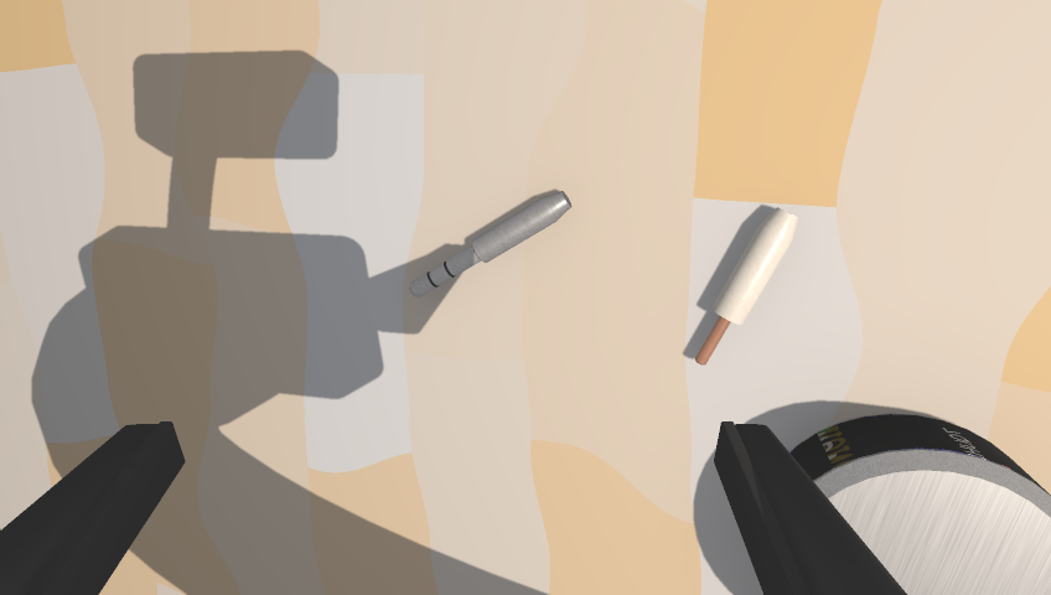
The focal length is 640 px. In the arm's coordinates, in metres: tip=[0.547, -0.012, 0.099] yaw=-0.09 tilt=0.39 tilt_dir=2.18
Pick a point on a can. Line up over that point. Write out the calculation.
Can: at (935, 503)
Where the gripper would land: (591, 277)
Offset right in the picture ≈ 0.100 m
Offset up in the picture ≈ -0.051 m
Picture right, in the arm's axes = (cos(yaw), sin(yaw)) = (cos(-0.09), sin(-0.09)) = (0.996, -0.090)
Picture up, in the arm's axes = (-sin(yaw), cos(yaw)) = (0.090, 0.996)
Move = offset right · picture right + offset up · picture up = 0.100 · (0.996, -0.090) + (-0.051) · (0.090, 0.996) = (0.095, -0.060) m
Goal = tip + move = (0.547, -0.012) + (0.095, -0.060) = (0.642, -0.072) m
Distance to move = √(0.095² + (-0.060)²) = 0.112 m
Lined up before the move (within 0.02 m)? 0.112 ≥ 0.02, so no
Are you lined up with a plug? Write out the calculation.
Plug: at (496, 241)
Where the gripper would land: (591, 277)
Offset right in the picture ≈ -0.031 m
Offset up in the picture ≈ 0.013 m
Picture right, in the arm's axes = (cos(yaw), sin(yaw)) = (cos(-0.09), sin(-0.09)) = (0.996, -0.090)
Picture up, in the arm's axes = (-sin(yaw), cos(yaw)) = (0.090, 0.996)
Move = offset right · picture right + offset up · picture up = -0.031 · (0.996, -0.090) + 0.013 · (0.090, 0.996) = (-0.030, 0.016) m
Goal = tip + move = (0.547, -0.012) + (-0.030, 0.016) = (0.517, 0.004) m
Distance to move = √((-0.030)² + 0.016²) = 0.034 m
Lined up (within 0.02 m)? 0.034 ≥ 0.02, so no
